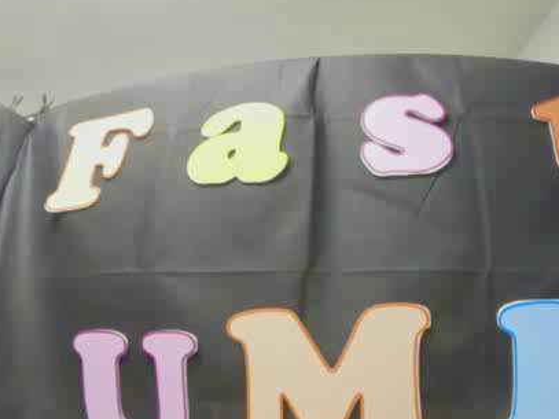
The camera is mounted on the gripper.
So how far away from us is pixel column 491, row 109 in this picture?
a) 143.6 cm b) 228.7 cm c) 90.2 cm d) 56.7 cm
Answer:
c
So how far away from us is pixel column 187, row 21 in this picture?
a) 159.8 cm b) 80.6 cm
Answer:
a
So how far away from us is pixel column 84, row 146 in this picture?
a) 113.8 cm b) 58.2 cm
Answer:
a
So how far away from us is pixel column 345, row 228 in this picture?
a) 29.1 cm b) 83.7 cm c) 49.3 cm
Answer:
b
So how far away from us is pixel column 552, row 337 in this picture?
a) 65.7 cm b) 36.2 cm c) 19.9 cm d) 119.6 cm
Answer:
a
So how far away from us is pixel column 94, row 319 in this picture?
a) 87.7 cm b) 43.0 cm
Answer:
a
